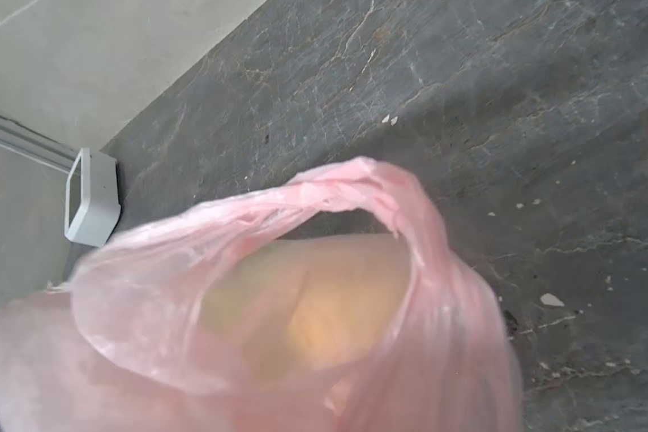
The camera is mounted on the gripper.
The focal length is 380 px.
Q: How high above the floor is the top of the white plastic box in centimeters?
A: 4.8 cm
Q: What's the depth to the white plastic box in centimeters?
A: 50.6 cm
